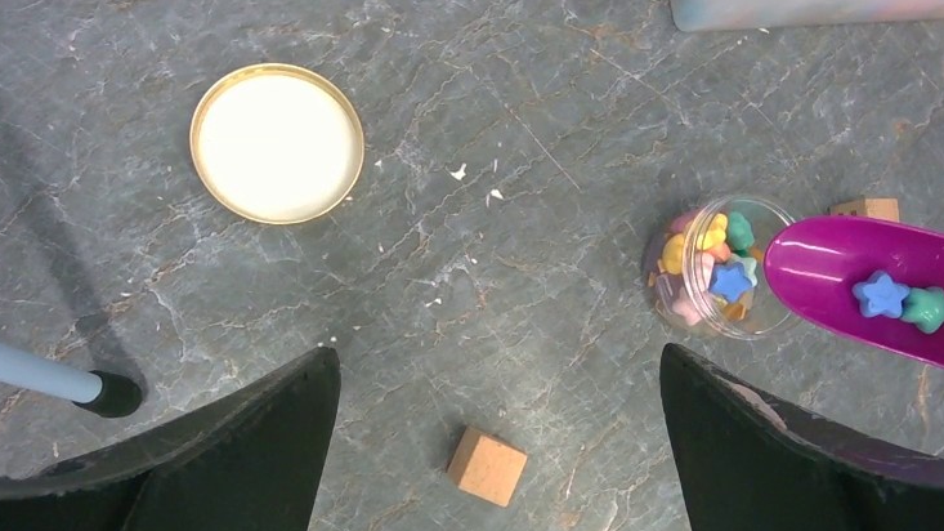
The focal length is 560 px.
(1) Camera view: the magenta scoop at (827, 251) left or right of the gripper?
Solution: Right, I think.
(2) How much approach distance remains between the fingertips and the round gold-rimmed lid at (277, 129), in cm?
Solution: Roughly 17.5 cm ahead of the tips.
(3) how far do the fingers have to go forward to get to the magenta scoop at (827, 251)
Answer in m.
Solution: Estimated 0.109 m.
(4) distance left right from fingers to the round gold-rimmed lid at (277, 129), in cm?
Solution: 11.8 cm left, more or less.
